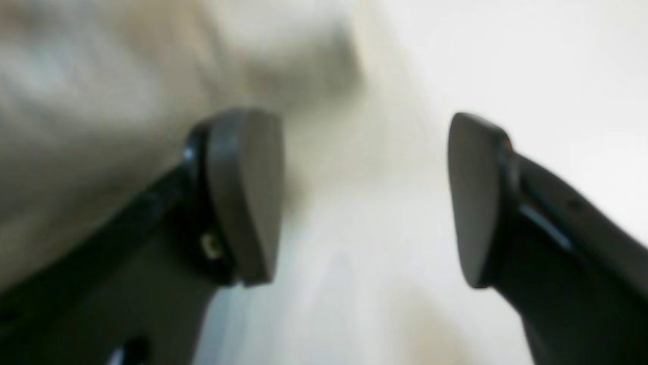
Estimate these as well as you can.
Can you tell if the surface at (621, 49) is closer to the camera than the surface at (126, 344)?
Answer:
no
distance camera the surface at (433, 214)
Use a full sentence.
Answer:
The camera's distance to the surface at (433, 214) comes out to 176 mm.
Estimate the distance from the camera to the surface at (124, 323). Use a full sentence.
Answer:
Judging by eye, the surface at (124, 323) is 68 mm from the camera.
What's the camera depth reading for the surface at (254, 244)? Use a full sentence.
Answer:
The estimated depth of the surface at (254, 244) from the camera is 90 mm.
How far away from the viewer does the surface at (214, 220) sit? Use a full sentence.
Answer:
The camera is separated from the surface at (214, 220) by 86 mm.
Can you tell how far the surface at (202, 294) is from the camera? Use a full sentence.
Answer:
The picture puts the surface at (202, 294) at a depth of 90 mm.
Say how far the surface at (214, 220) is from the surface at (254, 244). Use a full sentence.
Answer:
From the surface at (214, 220) to the surface at (254, 244) it is 10 mm.
